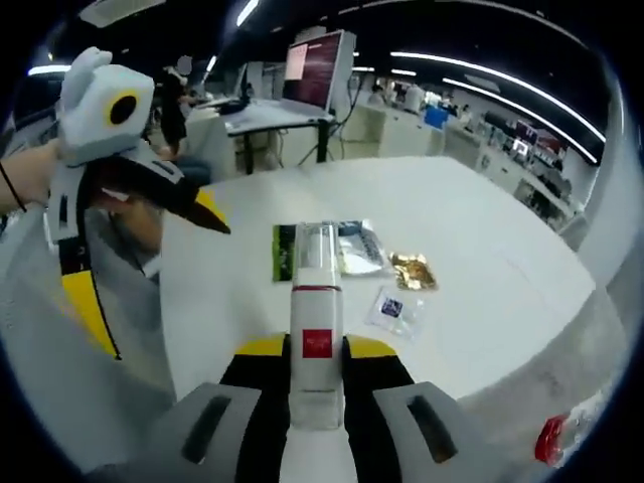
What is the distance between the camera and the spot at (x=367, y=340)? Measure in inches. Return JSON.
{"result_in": 3.8}
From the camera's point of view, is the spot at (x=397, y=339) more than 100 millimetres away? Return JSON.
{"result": true}
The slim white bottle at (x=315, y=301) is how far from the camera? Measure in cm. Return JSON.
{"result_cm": 11.1}
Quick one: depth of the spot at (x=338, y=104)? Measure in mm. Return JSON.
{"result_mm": 488}
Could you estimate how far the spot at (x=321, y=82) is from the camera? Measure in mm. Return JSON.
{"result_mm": 438}
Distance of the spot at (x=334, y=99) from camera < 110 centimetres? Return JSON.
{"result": true}
